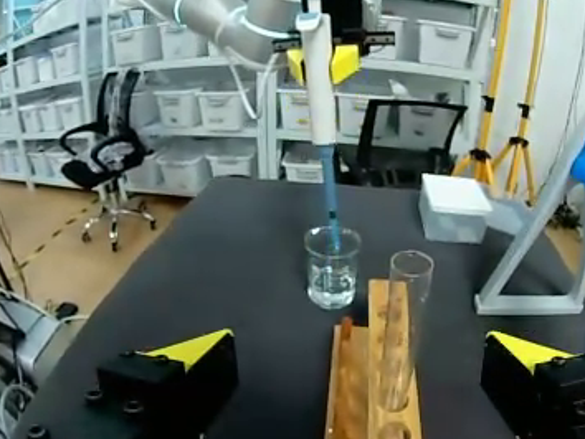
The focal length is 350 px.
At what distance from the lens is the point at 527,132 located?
1924 millimetres

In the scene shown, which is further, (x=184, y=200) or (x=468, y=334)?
(x=184, y=200)

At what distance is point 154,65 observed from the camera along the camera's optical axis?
1.855 m

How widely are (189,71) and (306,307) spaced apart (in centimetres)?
229.8

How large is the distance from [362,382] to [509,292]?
25.8cm

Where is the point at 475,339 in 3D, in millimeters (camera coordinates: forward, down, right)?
(343, 141, 204)

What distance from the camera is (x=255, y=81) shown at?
200.5 centimetres

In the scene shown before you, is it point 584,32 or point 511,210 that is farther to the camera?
point 584,32

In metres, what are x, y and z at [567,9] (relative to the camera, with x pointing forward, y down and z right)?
(1.444, -1.434, 1.730)

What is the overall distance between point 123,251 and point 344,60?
1909 millimetres

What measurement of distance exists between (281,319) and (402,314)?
260mm

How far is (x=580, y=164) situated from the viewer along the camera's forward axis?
0.247m

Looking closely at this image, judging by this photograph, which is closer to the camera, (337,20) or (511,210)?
(337,20)

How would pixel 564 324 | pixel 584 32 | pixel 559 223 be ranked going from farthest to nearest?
pixel 559 223, pixel 584 32, pixel 564 324

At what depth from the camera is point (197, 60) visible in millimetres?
1792

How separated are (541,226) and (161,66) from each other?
2100mm

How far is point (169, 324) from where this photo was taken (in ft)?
1.295

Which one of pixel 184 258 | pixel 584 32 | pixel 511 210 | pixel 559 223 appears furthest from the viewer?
pixel 559 223

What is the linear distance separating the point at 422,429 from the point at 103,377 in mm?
287

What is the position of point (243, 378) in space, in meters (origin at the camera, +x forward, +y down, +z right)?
(0.328, 0.160, -0.055)

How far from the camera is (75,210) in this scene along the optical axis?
232.0 cm

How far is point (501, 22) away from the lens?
122.2cm

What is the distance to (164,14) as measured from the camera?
1.907 ft
